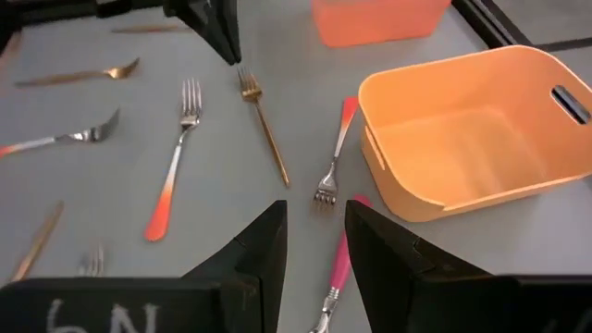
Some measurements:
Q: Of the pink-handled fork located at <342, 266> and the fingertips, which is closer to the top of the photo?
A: the fingertips
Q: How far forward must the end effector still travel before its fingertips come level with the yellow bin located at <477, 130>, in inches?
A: 9.5 inches
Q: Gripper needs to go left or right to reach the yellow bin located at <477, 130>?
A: right
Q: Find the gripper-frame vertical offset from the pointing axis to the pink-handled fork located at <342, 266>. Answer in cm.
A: down 12.2 centimeters
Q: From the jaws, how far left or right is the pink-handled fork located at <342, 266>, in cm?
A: right 3.0 centimeters
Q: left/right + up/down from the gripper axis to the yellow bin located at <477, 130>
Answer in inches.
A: right 7.8 inches, down 1.1 inches
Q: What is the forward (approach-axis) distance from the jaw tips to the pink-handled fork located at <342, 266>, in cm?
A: 12.4 centimeters
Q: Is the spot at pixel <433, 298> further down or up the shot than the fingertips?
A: down
